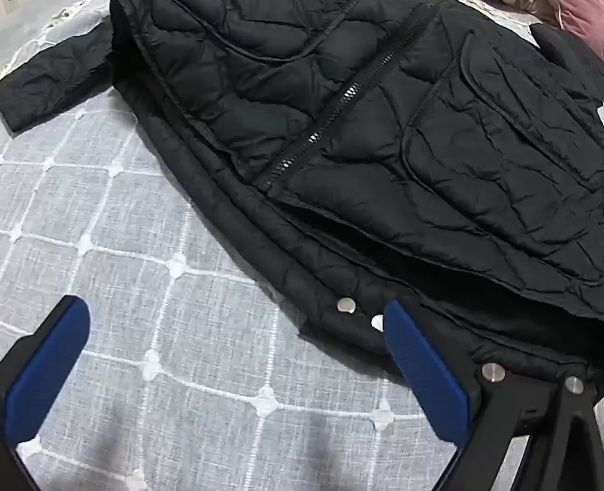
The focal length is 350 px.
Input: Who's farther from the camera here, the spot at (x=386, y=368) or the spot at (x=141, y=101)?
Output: The spot at (x=141, y=101)
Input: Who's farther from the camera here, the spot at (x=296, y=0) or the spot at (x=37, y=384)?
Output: The spot at (x=296, y=0)
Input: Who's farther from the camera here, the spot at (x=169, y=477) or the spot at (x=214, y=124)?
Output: The spot at (x=214, y=124)
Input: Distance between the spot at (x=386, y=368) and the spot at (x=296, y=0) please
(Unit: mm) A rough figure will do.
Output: Approx. 294 millimeters
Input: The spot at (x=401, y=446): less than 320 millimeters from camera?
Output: Yes
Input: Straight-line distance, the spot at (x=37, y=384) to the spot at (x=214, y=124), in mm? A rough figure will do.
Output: Approx. 230 millimeters
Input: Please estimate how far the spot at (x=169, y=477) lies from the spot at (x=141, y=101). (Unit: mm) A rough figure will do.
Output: Approx. 305 millimeters
